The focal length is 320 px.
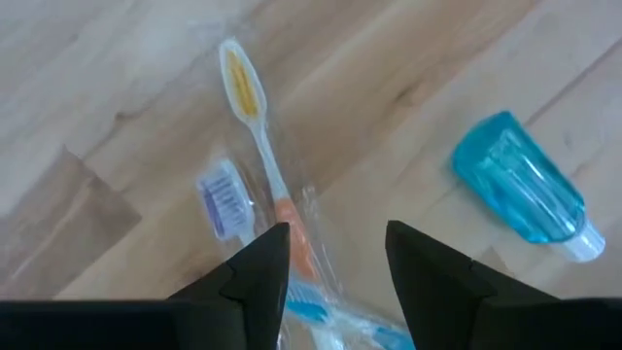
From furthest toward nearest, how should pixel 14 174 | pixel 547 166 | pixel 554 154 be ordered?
pixel 554 154 > pixel 547 166 > pixel 14 174

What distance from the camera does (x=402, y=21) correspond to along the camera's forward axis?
5.38 inches

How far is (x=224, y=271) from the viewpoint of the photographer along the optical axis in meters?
0.069

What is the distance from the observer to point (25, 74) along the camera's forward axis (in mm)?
114

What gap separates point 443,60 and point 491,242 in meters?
0.100

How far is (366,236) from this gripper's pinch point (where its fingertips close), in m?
0.049

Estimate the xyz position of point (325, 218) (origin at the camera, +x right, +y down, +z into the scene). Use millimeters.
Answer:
(6, 19, 148)

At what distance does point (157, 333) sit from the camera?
0.035 metres

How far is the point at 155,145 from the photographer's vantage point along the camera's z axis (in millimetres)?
127

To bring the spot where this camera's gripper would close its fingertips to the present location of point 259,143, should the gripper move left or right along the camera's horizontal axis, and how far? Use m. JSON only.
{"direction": "left", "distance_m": 0.033}

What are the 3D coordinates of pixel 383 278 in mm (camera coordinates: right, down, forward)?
(36, 52, 162)

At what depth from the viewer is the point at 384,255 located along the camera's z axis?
0.159m

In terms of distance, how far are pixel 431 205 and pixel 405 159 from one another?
29 millimetres

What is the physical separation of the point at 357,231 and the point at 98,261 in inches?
4.52

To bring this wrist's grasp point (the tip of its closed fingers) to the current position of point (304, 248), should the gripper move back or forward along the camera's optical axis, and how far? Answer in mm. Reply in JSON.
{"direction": "forward", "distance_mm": 39}

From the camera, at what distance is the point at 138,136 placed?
12.5 centimetres

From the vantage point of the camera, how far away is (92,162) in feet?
0.407

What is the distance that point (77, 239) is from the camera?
0.129 m

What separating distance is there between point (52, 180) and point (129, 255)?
42 millimetres

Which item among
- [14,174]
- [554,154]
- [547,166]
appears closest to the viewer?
[14,174]

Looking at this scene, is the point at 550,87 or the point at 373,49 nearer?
the point at 373,49

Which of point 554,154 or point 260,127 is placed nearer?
point 260,127

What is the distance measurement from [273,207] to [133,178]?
59 millimetres

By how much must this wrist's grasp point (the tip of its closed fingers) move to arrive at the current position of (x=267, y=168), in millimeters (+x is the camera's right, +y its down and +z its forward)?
(-30, -23, 29)

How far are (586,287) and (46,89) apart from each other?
29.6cm

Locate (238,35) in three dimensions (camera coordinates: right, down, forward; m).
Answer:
(-0.030, -0.057, 0.125)

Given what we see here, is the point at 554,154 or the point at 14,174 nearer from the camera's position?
the point at 14,174
